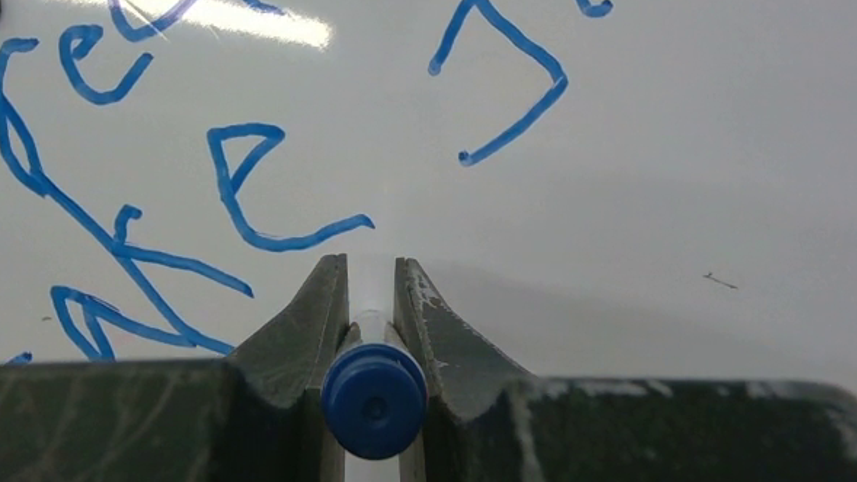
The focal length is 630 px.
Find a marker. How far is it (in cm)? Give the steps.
Location: (373, 392)
Edge pixels: (348, 451), (402, 343)
Size in the image = sqrt((402 - 348)**2 + (451 - 343)**2) = 121 px
True size ~ 1.4 cm
Depth = focal length * true size / size in the image = 630 * 1.4 / 121 = 7.3 cm
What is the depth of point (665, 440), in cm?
3.3
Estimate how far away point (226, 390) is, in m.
0.038
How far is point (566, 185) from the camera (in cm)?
17.9
